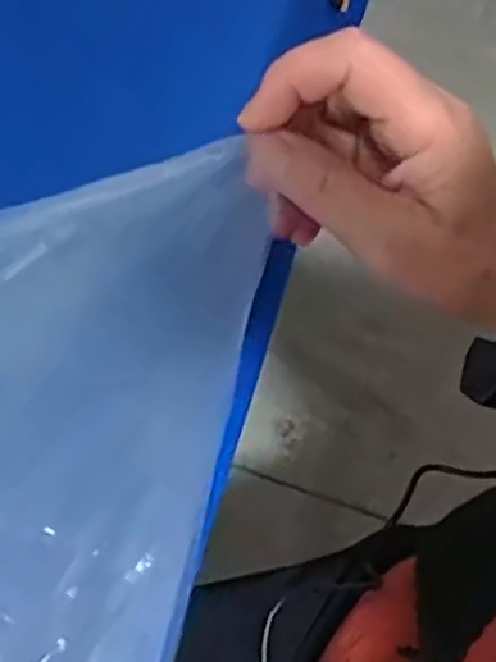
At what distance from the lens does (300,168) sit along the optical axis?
1.002 feet

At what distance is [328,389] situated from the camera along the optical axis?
119.5cm

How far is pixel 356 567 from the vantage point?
50.1 centimetres

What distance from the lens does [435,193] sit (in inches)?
11.93

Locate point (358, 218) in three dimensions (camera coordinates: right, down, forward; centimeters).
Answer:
(4.2, -4.2, 30.6)

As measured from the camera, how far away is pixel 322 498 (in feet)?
3.74

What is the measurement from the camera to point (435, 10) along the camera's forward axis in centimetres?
150.8

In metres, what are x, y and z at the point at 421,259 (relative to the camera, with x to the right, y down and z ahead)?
(0.066, -0.027, 0.308)

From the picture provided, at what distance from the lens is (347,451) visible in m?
1.19

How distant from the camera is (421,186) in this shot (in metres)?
0.31

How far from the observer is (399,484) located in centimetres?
118.2

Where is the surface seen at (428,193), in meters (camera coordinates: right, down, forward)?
(0.068, -0.051, 0.305)
